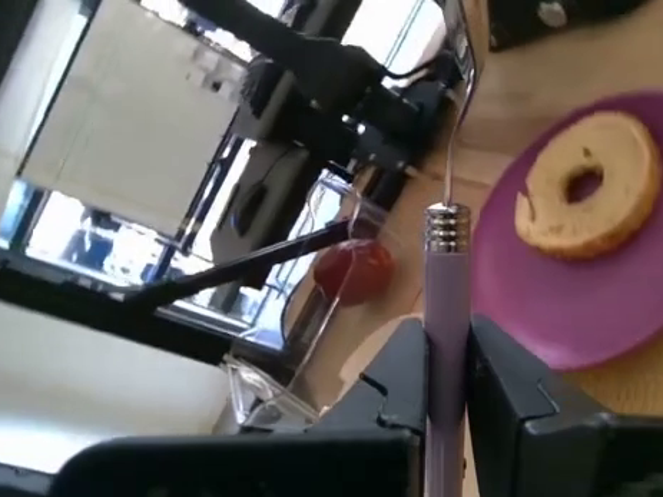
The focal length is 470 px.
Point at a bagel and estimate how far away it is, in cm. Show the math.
Location: (577, 228)
Opposite edges: (556, 255), (630, 117)
Size in pixels = sqrt((630 - 556)^2 + (255 - 117)^2) = 157 px
Real size: about 10.4 cm
Distance from the camera = focal length * real size / size in pixels = 470 * 10.4 / 157 = 31.1 cm
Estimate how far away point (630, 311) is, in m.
0.268
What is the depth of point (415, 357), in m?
0.083
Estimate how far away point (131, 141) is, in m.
2.867
